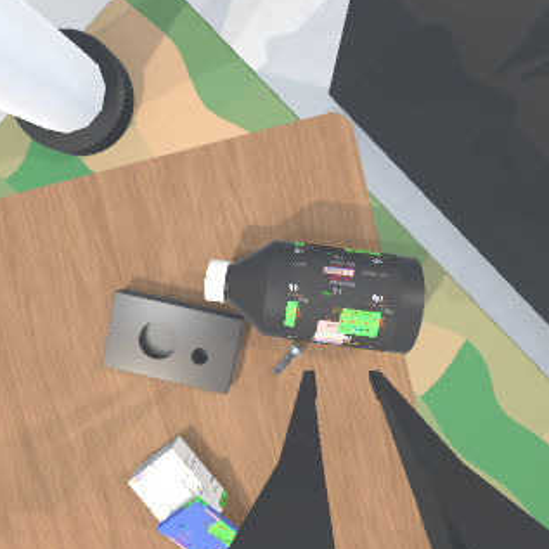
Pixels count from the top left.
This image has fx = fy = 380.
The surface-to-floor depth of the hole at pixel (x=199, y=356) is 0.014 m.
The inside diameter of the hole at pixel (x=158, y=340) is 0.031 m.
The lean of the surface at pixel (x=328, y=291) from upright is 78°.
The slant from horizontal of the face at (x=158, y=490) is 0°.
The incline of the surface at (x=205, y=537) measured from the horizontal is 16°.
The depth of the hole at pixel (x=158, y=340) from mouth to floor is 0.008 m.
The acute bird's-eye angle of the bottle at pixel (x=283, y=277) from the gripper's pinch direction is 7°.
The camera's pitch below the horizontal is 83°.
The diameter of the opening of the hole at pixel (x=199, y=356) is 0.014 m.
